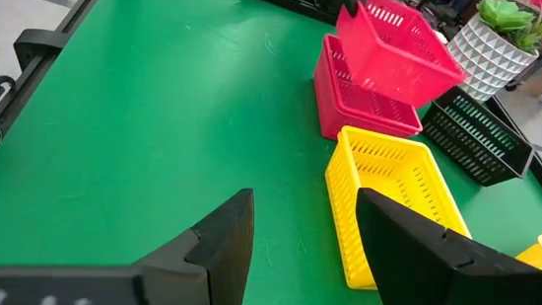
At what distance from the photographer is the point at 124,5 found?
405 mm

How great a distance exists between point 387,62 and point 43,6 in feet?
5.734

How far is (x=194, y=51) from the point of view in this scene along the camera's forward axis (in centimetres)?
39.9

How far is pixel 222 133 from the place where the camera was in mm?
333

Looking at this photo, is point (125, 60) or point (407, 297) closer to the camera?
point (407, 297)

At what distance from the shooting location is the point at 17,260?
0.206m

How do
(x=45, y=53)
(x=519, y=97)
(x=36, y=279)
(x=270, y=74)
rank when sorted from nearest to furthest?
(x=36, y=279) < (x=45, y=53) < (x=270, y=74) < (x=519, y=97)

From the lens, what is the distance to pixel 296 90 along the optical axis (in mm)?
425

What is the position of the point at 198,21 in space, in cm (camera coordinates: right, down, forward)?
(-10.1, -18.3, 44.2)

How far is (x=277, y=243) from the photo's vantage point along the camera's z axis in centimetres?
27.9

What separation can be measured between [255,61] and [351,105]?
0.143 metres

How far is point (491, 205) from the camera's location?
0.425 m

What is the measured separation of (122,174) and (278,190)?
140 millimetres

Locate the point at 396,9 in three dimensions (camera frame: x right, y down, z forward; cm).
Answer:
(16.7, -19.0, 41.7)

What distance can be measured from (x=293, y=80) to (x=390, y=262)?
0.377 m

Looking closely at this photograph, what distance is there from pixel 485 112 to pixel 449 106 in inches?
1.97

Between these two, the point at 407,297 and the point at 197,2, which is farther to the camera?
the point at 197,2

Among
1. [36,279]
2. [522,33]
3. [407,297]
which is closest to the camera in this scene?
[36,279]

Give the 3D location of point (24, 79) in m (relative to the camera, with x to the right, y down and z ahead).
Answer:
(-0.231, -0.068, 0.298)

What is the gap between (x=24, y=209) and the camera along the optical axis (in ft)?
0.739

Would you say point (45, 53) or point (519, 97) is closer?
point (45, 53)

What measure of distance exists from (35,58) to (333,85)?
313mm

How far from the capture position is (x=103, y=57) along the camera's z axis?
33.8 cm
